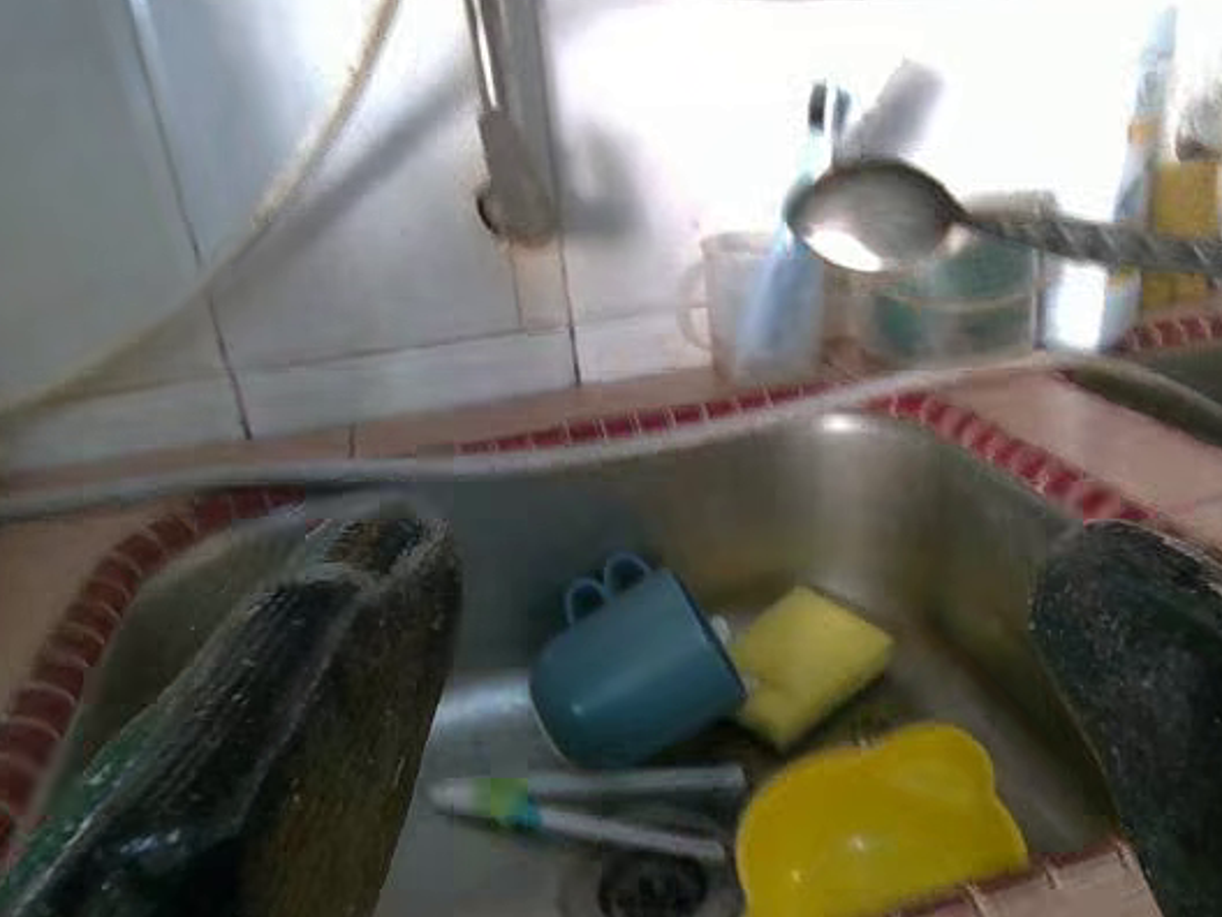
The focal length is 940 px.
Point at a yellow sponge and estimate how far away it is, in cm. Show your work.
Position in the image: (806, 654)
Endpoints: (764, 615), (836, 705)
Span in pixels = √((836 − 764)² + (705 − 615)²) = 115 px
Real span ≈ 6.7 cm
Distance = focal length × real span ÷ span in pixels = 940 × 6.7 ÷ 115 = 54.8 cm
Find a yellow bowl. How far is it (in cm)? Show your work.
Position in the image: (852, 834)
Endpoints: (738, 872), (992, 785)
Span in pixels = √((992 − 738)² + (872 − 785)²) = 268 px
Real span ≈ 10.9 cm
Distance = focal length × real span ÷ span in pixels = 940 × 10.9 ÷ 268 = 38.2 cm
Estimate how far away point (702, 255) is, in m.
0.54
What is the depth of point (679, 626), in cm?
44.9
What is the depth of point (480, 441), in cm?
50.0
